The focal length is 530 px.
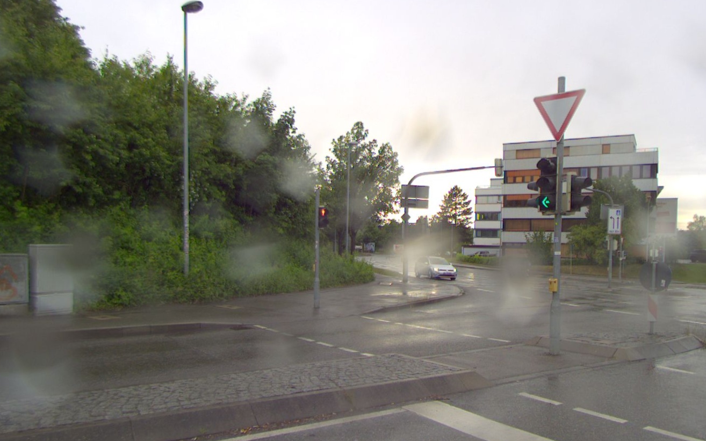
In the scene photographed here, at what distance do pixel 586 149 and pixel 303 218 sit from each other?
1939 inches

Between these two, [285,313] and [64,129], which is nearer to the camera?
[285,313]

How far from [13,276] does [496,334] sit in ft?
32.1

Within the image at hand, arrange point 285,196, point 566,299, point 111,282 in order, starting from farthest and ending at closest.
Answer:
point 285,196
point 566,299
point 111,282

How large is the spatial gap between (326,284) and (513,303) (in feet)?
24.6

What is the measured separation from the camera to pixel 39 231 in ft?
45.7

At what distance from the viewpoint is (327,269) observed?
72.2ft

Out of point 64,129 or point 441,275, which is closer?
point 64,129

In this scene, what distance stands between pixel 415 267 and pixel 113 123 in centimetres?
2439

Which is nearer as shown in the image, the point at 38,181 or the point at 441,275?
the point at 38,181

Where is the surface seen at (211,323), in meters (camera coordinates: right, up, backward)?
(-2.93, -2.05, -10.92)

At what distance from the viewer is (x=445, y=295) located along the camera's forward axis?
1928 cm

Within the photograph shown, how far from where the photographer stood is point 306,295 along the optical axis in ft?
53.7

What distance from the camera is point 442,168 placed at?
2992 cm

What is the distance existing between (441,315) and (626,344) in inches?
221

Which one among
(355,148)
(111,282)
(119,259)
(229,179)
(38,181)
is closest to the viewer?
(111,282)

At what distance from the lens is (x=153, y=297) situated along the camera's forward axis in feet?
45.3

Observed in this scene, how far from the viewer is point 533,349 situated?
328 inches

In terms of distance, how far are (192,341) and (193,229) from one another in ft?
16.0

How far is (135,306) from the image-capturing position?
1281cm

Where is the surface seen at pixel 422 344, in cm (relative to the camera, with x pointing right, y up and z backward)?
(116, -200, -876)

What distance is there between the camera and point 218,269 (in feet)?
53.7

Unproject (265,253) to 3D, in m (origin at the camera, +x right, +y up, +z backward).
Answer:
(-3.43, -1.26, -20.74)
